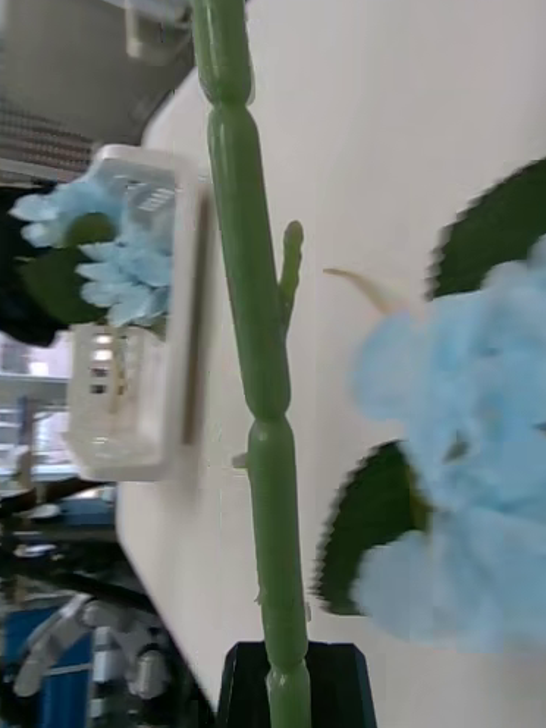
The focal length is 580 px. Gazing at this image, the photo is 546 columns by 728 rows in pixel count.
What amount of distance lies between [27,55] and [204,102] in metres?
1.247

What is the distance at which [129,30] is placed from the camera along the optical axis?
1423 mm

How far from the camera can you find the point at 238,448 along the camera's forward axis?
1.799 ft

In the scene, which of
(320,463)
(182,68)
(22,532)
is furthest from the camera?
(182,68)

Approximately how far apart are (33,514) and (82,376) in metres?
0.642

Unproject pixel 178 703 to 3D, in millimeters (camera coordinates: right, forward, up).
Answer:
(-396, 2381, -1423)

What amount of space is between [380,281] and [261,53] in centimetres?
33.0

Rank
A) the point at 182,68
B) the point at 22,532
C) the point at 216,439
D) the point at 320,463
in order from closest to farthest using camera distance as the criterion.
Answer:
the point at 320,463 < the point at 216,439 < the point at 22,532 < the point at 182,68

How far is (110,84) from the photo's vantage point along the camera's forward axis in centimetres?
173.6

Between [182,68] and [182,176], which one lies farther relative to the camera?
[182,68]

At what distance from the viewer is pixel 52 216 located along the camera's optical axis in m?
0.682

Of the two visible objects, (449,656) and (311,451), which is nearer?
(449,656)

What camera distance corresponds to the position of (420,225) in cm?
32.7

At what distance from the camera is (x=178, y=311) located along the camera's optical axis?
64.1cm

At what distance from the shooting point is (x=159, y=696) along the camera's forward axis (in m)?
2.444

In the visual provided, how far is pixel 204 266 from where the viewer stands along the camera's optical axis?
2.209ft

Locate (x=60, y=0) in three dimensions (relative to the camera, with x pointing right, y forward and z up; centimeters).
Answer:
(-56.8, 155.8, 97.5)

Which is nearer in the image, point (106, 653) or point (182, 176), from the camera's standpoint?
point (182, 176)

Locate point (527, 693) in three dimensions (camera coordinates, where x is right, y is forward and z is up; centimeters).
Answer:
(10.9, 24.0, -14.1)

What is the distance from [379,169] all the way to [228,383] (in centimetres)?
28.3

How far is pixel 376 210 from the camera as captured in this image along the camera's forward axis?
1.208ft

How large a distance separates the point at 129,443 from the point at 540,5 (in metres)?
0.652

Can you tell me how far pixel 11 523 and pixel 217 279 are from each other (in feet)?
2.930
